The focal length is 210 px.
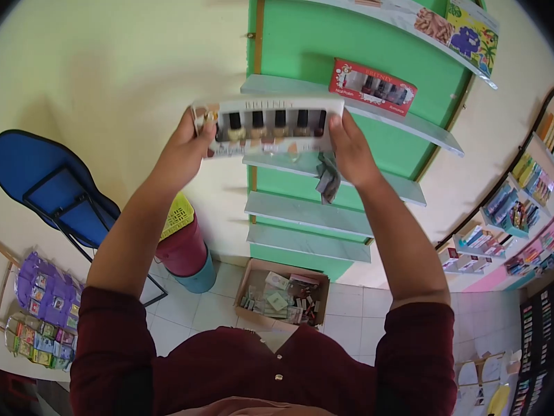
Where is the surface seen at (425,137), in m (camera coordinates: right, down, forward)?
(0.383, -0.185, 0.429)

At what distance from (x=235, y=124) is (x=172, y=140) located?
9.4 centimetres

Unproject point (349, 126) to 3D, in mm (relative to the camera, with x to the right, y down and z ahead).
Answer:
(107, -119, 283)

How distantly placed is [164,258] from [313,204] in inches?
28.28

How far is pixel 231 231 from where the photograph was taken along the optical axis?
3.832 ft

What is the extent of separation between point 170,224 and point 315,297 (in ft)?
3.504

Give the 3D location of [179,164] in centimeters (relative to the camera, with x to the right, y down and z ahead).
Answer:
(-12.5, -5.8, 25.2)

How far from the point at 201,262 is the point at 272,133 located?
99.5 cm

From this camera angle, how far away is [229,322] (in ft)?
4.100

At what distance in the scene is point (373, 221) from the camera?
0.321 metres

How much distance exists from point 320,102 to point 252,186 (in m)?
0.592

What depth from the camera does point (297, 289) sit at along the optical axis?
143.4 cm

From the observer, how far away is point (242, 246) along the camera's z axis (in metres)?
1.292

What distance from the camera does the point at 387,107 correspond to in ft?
1.437

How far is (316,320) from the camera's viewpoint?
1284 mm

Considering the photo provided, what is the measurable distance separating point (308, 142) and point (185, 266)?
92.3cm

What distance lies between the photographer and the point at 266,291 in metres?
1.376

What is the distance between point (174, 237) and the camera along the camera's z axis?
2.880ft
